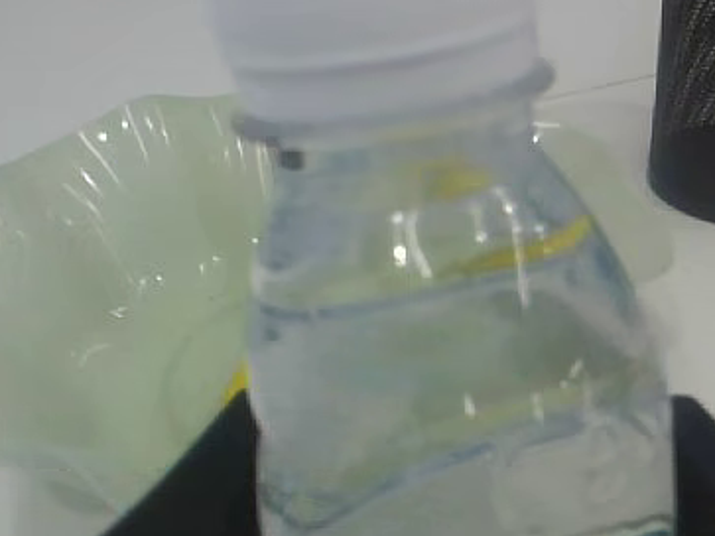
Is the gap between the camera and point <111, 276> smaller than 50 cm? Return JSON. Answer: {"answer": true}
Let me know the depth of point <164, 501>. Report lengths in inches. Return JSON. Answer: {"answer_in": 4}
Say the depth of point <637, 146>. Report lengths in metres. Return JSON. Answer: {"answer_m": 0.43}
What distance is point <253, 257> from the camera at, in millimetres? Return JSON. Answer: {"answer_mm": 354}
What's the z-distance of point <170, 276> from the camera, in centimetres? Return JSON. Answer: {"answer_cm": 35}
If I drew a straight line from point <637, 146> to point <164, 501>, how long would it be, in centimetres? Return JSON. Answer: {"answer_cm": 37}
